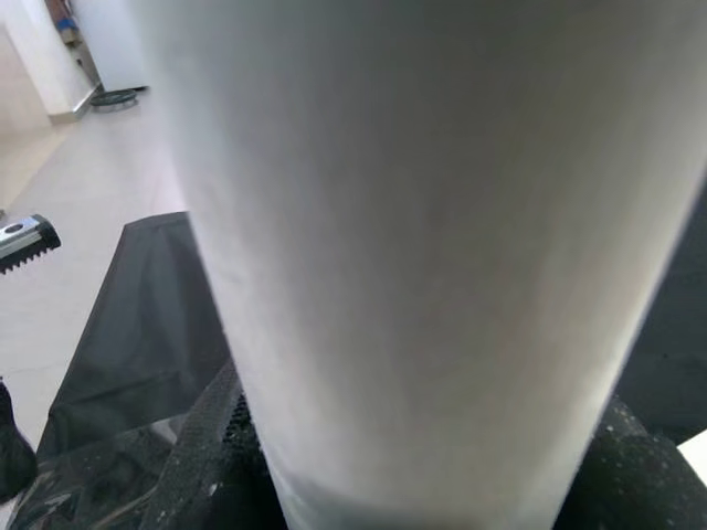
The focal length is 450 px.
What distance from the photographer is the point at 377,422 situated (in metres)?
0.05

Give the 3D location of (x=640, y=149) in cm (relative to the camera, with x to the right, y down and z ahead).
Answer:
(2.6, -1.0, 4.0)

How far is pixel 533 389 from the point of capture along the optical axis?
5.1 cm

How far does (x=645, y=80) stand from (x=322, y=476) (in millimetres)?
58

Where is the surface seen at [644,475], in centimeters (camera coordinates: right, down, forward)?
(4.0, 3.0, 6.1)

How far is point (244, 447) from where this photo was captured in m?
0.06

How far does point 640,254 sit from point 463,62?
0.090ft

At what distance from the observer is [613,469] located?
0.06 m

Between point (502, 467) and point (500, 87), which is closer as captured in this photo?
point (500, 87)

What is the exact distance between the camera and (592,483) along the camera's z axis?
0.208ft

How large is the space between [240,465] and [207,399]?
0.040 feet

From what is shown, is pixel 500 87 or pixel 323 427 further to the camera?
pixel 323 427

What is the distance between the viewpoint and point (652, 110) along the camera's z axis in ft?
0.13

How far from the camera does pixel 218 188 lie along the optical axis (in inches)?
1.80

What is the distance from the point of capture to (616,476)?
62 millimetres

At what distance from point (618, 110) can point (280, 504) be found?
0.07 m

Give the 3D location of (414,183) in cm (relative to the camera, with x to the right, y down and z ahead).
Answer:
(0.6, -0.7, 4.1)

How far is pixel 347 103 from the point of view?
0.04m
